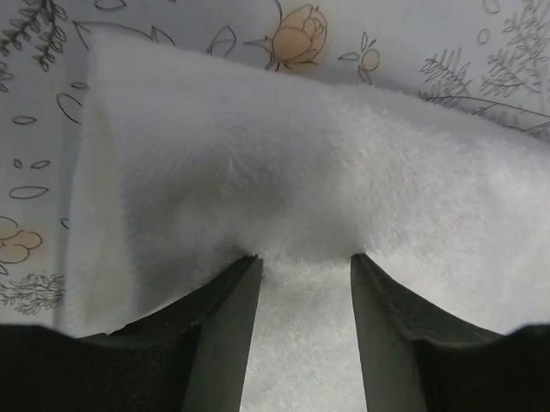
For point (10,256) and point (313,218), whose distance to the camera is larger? point (313,218)
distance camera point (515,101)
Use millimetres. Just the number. 174
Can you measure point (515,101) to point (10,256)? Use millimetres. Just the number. 218
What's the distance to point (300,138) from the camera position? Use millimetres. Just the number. 132
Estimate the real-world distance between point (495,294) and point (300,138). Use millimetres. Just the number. 187
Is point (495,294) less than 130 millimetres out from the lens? no
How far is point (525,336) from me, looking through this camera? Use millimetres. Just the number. 32
